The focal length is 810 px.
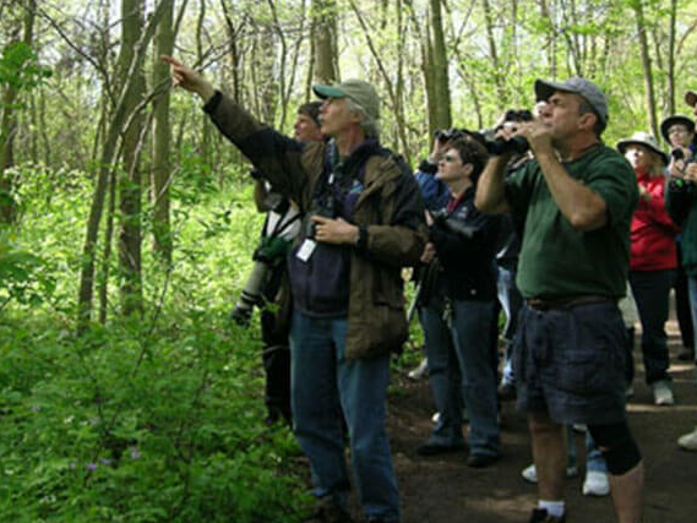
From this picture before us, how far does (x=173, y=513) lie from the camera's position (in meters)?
3.68

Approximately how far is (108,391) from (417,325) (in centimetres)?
523

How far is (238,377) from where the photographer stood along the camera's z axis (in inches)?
172

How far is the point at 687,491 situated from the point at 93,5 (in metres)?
14.9

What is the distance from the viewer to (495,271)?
5462mm

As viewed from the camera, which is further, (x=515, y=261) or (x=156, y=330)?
(x=515, y=261)

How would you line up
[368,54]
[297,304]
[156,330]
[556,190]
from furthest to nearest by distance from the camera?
[368,54] → [156,330] → [297,304] → [556,190]

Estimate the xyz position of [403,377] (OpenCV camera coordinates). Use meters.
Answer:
(0.50, 1.06, 7.40)

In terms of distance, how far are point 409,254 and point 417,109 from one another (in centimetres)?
2905

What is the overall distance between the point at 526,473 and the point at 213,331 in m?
2.04

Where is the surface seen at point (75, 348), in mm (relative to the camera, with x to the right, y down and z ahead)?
(-1447, 461, 4314)

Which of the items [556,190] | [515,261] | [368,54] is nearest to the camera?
[556,190]

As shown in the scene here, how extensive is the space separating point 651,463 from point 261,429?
2.48 m

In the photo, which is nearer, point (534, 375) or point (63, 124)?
point (534, 375)

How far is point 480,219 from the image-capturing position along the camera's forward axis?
517 centimetres

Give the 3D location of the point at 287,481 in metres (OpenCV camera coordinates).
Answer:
(-0.31, 1.13, 4.18)

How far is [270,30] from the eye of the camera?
1552 centimetres

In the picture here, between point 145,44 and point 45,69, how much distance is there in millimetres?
2864

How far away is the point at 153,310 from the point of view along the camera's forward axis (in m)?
5.07

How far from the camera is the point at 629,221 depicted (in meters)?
3.47

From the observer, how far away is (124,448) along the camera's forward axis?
4.71m

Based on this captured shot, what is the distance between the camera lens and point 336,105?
12.8 ft

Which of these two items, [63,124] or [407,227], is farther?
[63,124]
